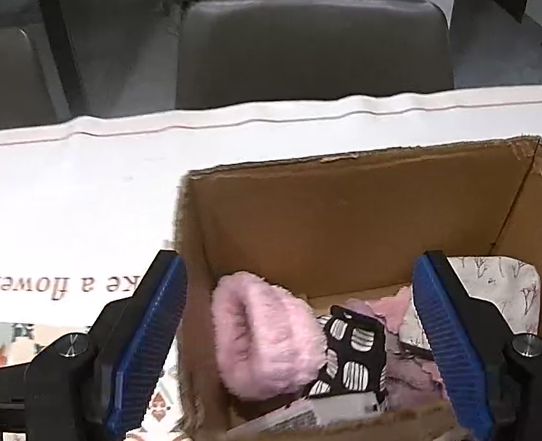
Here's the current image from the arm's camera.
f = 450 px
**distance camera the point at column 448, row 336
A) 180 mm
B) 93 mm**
B

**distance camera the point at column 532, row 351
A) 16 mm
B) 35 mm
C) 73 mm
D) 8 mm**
C

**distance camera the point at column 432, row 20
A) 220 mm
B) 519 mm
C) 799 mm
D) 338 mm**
B

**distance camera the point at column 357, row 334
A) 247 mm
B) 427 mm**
A

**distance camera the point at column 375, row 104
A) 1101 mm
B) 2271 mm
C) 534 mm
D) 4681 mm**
C

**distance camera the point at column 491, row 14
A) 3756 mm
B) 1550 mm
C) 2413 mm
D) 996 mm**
C

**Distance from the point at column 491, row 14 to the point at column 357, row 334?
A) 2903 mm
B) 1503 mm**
A

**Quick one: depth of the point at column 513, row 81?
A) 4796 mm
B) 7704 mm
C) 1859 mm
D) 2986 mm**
C

